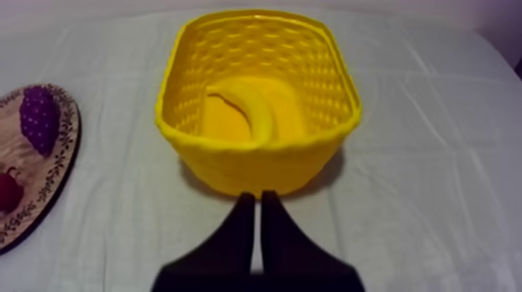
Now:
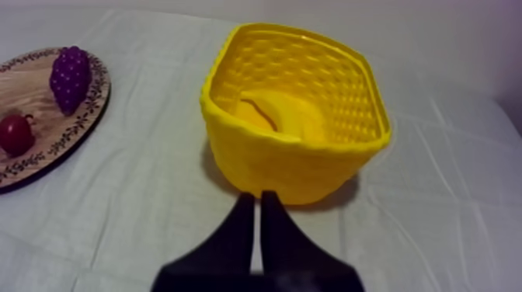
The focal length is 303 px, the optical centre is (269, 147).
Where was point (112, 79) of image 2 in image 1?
[80, 106]
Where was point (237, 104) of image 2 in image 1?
[204, 101]
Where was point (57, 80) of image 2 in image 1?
[27, 126]
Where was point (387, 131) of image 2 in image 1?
[357, 106]
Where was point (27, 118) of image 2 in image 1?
[10, 172]
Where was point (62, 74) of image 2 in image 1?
[30, 119]
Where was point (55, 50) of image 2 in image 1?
[21, 90]
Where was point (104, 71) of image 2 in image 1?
[70, 101]
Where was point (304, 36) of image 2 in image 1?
[257, 16]
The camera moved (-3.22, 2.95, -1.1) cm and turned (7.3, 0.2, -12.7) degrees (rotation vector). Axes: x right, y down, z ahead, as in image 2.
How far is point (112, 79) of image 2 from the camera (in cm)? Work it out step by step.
Match in image 1: (80, 106)
Lens distortion: too large to triangulate
Depth ~ 40.2 cm
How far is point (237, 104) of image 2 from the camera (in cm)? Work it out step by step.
Match in image 1: (204, 101)
Lens distortion: small
With the camera's turn undone = (204, 101) rotated by (-7.3, -0.2, 12.7) degrees = (211, 127)
Parallax in x = 211 - 237 = -26 px
Pixels from centre = 211 - 269 = -58 px
Depth = (focal length * move right - pixels from centre * move ahead) / parallax = (303 * (-3.22) - (-58) * (-1.1)) / (-26) = (-975.66 - 63.8) / (-26) = -1039.46 / (-26) = 40.0 cm
